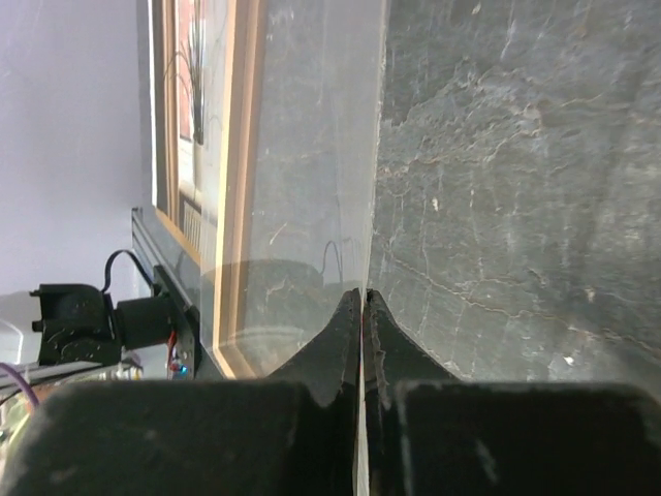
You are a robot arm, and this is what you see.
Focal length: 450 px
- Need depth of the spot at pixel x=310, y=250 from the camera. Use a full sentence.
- The depth at the spot at pixel x=310, y=250 is 28.4 centimetres.
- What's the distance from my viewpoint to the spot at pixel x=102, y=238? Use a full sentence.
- The camera sees the spot at pixel x=102, y=238 at a depth of 82.3 centimetres.
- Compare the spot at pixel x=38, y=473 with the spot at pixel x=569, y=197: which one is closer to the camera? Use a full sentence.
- In the depth comparison of the spot at pixel x=38, y=473 and the spot at pixel x=569, y=197, the closer one is the spot at pixel x=38, y=473.
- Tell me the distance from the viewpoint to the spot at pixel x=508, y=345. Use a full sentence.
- The spot at pixel x=508, y=345 has a depth from the camera of 16.1 centimetres.
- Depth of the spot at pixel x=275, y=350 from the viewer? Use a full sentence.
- Along the camera's viewing axis, the spot at pixel x=275, y=350 is 34.4 centimetres out.
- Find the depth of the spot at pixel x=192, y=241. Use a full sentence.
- The spot at pixel x=192, y=241 is at a depth of 48.5 centimetres.
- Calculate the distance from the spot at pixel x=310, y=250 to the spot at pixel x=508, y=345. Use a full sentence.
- Going straight from the spot at pixel x=310, y=250 to the spot at pixel x=508, y=345 covers 15.0 centimetres.
